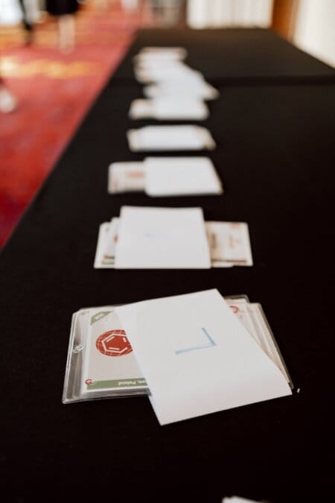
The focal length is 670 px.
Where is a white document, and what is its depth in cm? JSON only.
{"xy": [198, 357], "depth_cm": 58.0}
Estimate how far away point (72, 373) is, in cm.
56.9
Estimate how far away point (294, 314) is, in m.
0.636
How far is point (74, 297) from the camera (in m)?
0.660
